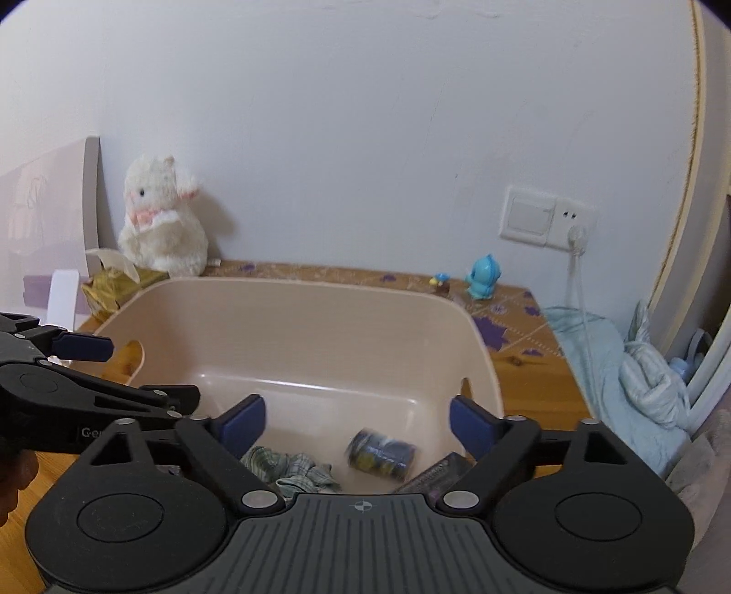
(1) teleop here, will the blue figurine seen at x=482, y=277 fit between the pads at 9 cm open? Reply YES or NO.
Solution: YES
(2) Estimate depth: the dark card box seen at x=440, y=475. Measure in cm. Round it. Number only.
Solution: 16
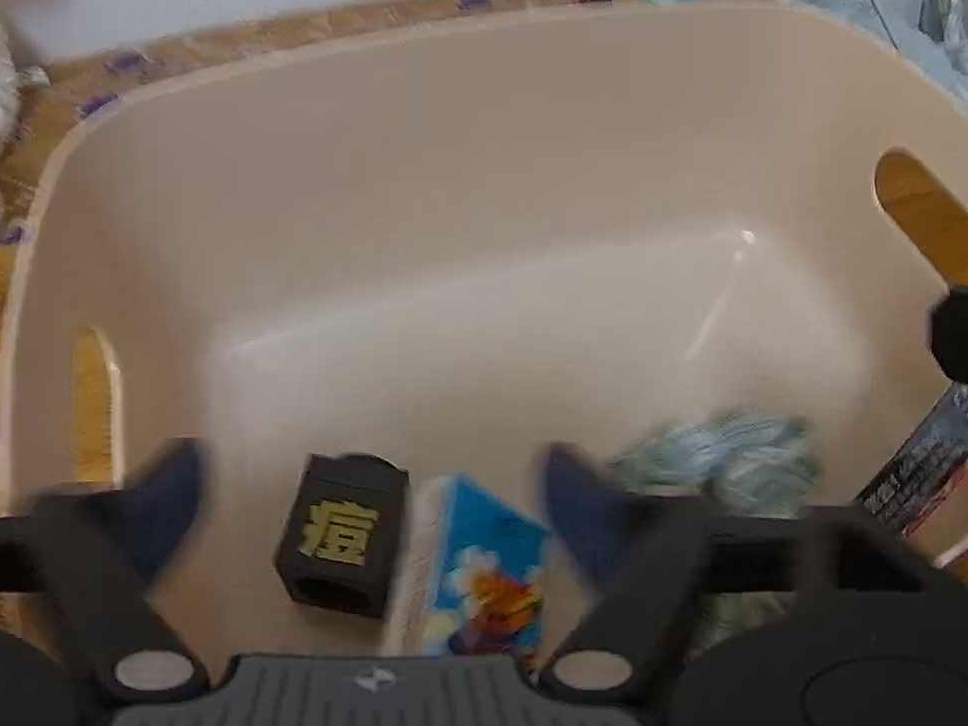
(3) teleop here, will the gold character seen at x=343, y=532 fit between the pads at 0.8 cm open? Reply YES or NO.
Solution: NO
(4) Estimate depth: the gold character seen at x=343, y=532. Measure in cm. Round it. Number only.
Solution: 21
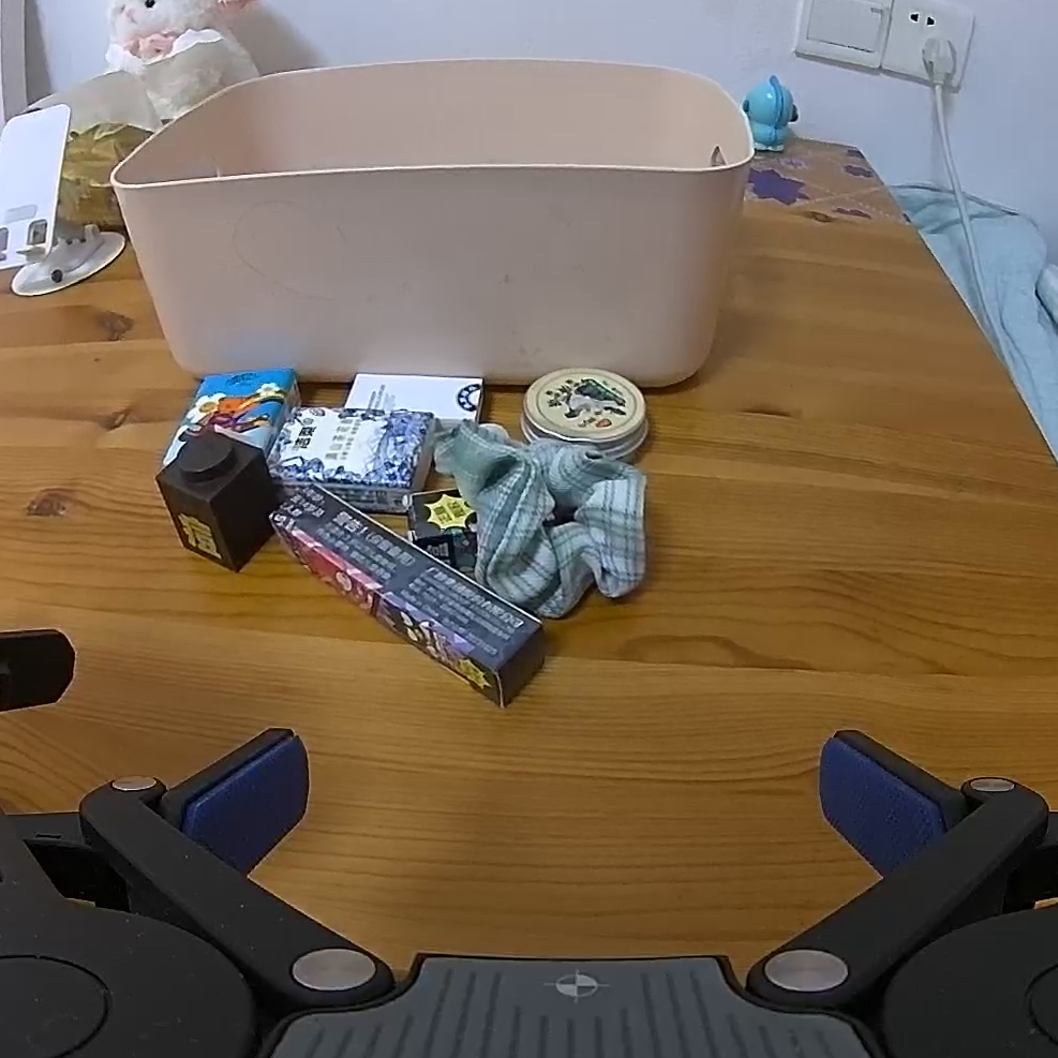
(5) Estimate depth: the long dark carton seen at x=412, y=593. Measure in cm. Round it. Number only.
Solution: 26
